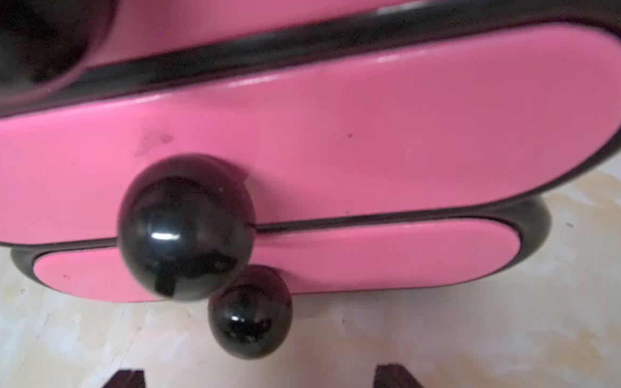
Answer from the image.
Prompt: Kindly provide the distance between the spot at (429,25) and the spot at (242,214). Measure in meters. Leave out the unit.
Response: 0.048

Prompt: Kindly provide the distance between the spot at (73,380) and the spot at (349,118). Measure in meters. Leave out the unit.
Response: 0.177

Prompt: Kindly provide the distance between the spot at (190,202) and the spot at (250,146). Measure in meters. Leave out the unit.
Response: 0.017

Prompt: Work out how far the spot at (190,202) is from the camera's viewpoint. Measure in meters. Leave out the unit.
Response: 0.071

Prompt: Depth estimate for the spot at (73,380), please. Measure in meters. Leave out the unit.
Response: 0.157

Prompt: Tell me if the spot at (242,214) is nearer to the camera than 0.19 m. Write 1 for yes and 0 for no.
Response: 1

